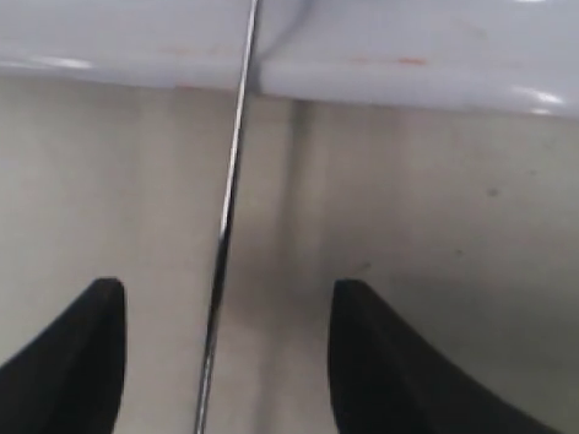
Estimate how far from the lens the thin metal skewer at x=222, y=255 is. The scene depth at the thin metal skewer at x=222, y=255 is 14.9 cm.
